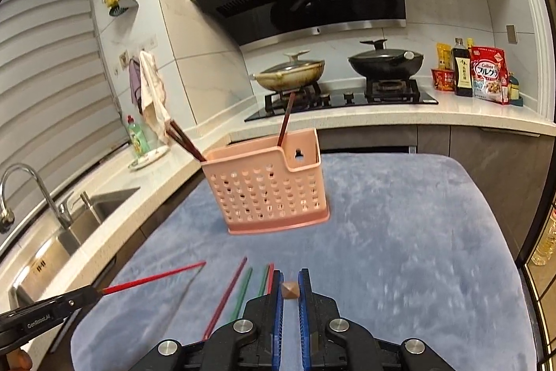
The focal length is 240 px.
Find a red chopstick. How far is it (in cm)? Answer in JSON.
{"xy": [230, 288], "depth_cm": 33.6}
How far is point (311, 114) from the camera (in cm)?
81.3
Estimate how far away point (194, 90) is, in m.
0.857
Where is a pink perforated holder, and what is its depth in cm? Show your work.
Position in the image: (265, 187)
Opposite edges: (257, 138), (275, 231)
Size in the image = √((275 − 257)² + (231 − 138)²) = 95 px
True size ≈ 16.1 cm
Depth = focal length × true size / size in the image = 240 × 16.1 / 95 = 40.7 cm
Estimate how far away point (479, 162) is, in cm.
66.4
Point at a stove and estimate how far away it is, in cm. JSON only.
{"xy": [385, 91], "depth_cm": 86.4}
